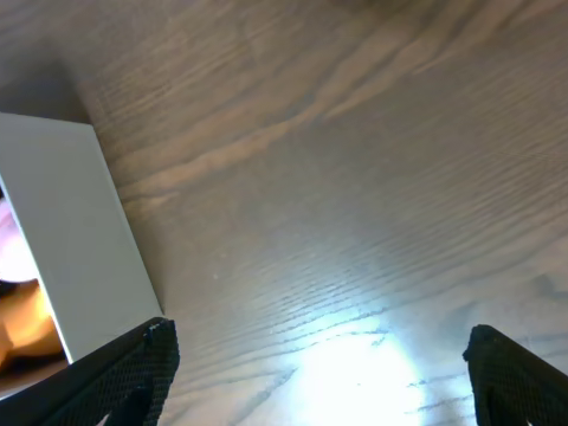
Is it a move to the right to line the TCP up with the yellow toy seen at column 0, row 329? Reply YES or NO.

NO

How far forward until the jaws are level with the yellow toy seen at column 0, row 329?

around 15.8cm

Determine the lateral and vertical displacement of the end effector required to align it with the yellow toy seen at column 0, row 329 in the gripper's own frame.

left 25.0cm, then down 13.6cm

